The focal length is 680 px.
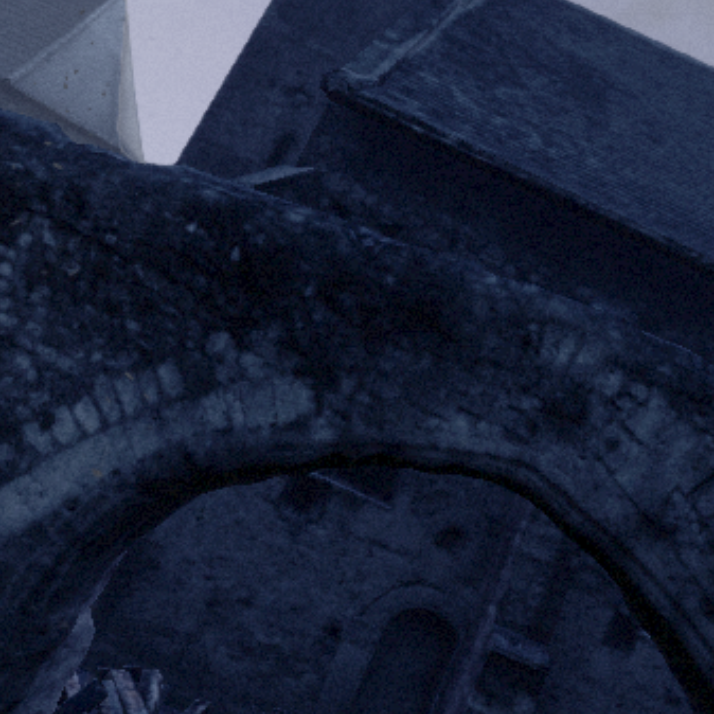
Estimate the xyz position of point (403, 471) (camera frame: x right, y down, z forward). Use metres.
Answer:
(0.64, 1.40, 8.64)

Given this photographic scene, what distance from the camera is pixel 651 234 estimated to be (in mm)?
7873

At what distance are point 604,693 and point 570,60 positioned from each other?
32.6 ft

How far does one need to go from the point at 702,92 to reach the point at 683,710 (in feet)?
35.0

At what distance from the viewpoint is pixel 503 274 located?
8515mm

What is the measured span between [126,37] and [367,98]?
53.5ft

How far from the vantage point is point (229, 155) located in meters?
11.4

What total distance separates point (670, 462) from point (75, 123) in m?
18.7

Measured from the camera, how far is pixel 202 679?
8.18 metres

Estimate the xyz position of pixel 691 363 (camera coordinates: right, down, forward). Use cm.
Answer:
(214, 4, 405)

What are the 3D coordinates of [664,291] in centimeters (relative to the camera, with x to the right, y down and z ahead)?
(407, -87, 840)

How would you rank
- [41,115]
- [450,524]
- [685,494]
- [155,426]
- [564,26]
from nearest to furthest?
[685,494] → [155,426] → [450,524] → [564,26] → [41,115]

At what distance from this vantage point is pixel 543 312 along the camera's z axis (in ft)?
13.6

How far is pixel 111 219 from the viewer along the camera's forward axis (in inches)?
180

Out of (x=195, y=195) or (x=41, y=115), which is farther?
(x=41, y=115)

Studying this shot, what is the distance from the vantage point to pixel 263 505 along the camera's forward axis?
27.4 feet

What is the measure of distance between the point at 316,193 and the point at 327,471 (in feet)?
11.4

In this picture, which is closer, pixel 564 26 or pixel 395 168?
pixel 395 168

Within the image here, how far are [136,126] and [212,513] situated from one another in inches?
664

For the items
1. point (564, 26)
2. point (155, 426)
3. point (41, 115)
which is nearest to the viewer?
point (155, 426)

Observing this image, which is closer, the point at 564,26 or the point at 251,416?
the point at 251,416

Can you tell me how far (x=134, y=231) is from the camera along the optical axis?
14.9 feet

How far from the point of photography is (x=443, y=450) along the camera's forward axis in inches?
163
